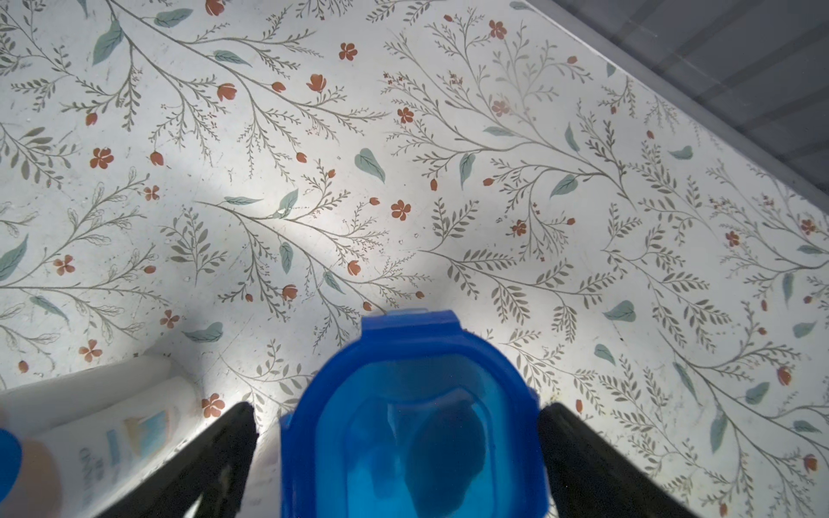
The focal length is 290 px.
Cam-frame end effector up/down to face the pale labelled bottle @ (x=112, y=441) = Down.
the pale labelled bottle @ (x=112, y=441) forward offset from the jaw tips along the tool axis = 22 millimeters.
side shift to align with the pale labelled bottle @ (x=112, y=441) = 138 millimeters to the left.
